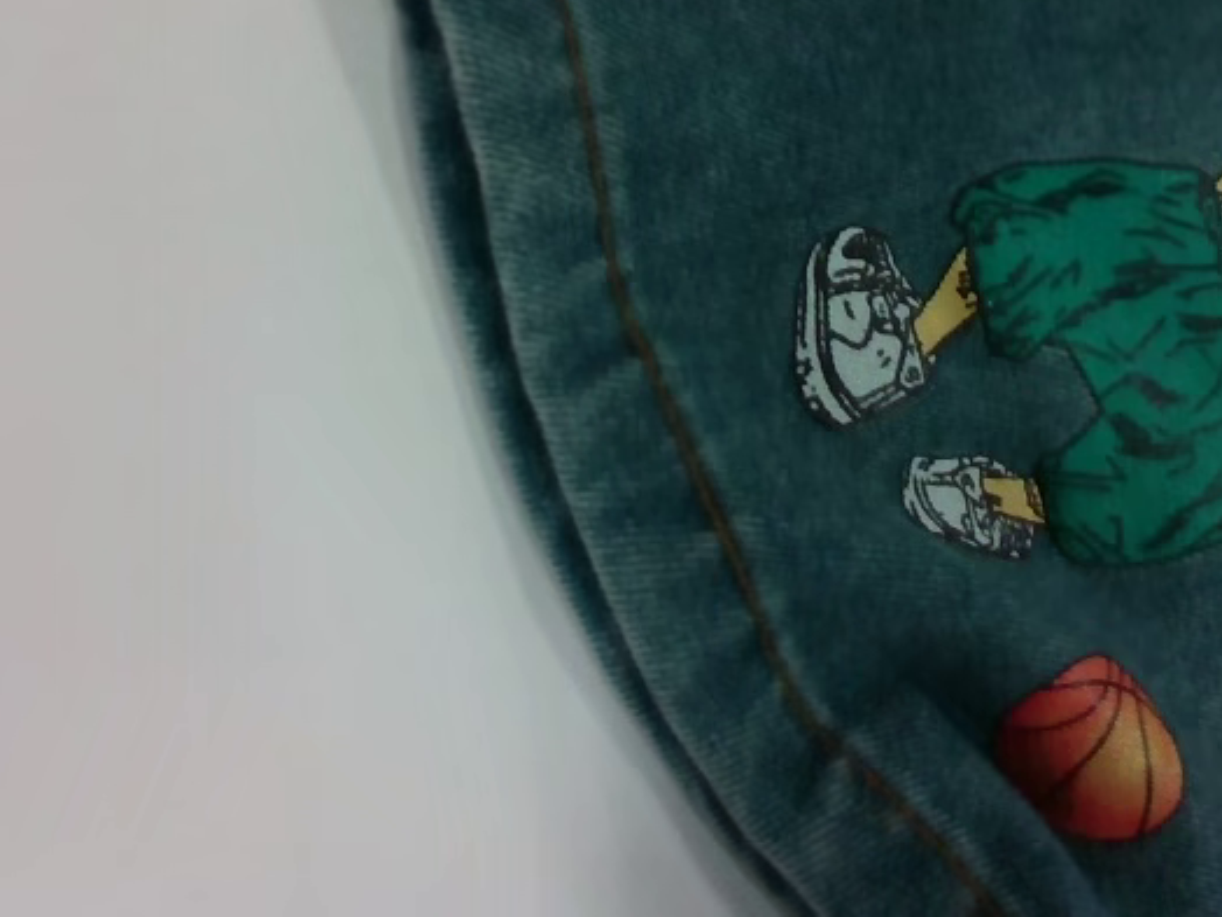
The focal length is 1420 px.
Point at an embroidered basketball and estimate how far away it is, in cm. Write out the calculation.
Position in the image: (1092, 745)
Endpoints: (1043, 688), (1148, 834)
Size in the image = √((1148 - 1043)² + (834 - 688)²) = 180 px
Physical size ≈ 2.4 cm
Distance from the camera = focal length × physical size / size in the image = 1420 × 2.4 / 180 = 18.9 cm
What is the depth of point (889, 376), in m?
0.19
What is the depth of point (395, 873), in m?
0.16
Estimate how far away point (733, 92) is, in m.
0.18
